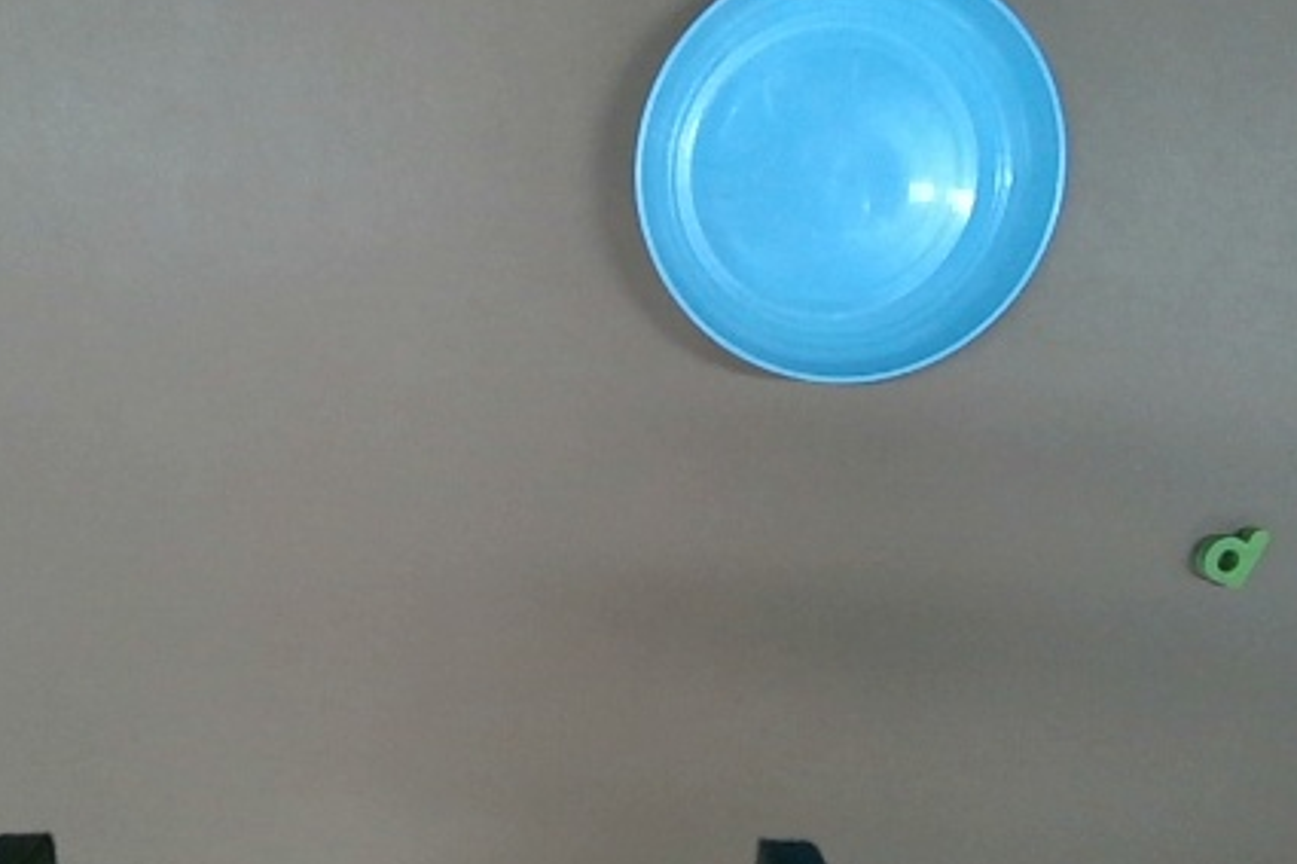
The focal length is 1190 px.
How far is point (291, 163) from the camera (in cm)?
58.3
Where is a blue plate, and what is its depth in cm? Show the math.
Location: (849, 160)
Edges: (636, 166), (1066, 166)
Apparent size = 1066 - 636 = 430 px
Actual size ≈ 19.9 cm
Depth = focal length × actual size / apparent size = 1190 × 19.9 / 430 = 55.1 cm
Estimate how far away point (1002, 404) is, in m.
0.590
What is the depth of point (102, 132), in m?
0.584
